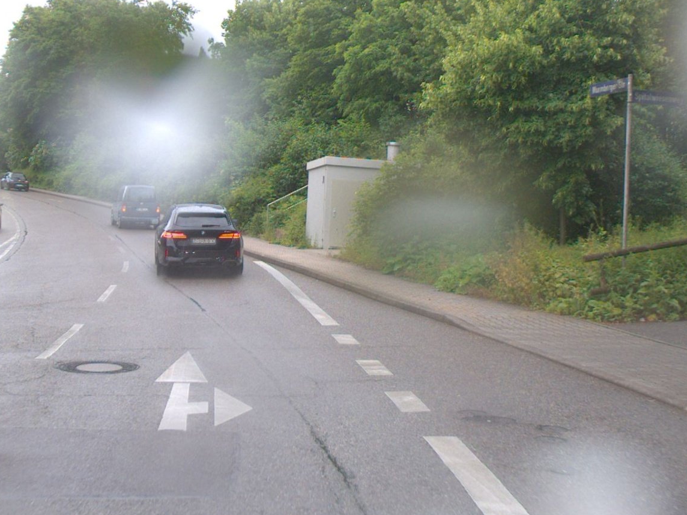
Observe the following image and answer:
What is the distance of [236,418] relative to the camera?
295 inches

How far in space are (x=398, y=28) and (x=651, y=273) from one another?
27.3 metres

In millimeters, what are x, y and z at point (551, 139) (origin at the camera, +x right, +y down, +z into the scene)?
(3863, -2090, 18119)

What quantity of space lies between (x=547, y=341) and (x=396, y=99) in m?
32.3

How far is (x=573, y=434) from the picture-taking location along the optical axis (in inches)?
284

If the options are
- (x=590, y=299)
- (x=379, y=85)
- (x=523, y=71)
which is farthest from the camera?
(x=379, y=85)

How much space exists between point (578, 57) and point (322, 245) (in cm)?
1364

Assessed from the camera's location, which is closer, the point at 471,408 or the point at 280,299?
the point at 471,408

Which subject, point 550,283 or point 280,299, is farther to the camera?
point 280,299

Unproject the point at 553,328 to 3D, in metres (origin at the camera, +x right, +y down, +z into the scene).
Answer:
(2.81, 0.90, 13.18)

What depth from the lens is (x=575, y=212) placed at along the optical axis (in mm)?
19088

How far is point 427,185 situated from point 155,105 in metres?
53.4

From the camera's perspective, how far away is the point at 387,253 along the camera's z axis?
2219 centimetres

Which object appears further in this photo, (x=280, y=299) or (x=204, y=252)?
(x=204, y=252)

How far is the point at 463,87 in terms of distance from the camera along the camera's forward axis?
19126 millimetres

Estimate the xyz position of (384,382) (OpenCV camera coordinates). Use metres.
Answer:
(0.38, 1.11, 9.16)

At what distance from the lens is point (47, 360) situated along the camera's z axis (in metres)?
9.87

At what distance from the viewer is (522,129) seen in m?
18.2

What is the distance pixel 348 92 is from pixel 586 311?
88.3ft

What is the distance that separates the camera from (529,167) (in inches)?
747

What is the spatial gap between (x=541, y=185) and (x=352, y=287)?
432cm

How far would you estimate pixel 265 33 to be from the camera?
5556 cm

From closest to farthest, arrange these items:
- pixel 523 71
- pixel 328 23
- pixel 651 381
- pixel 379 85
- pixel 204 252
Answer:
pixel 651 381 → pixel 523 71 → pixel 204 252 → pixel 379 85 → pixel 328 23
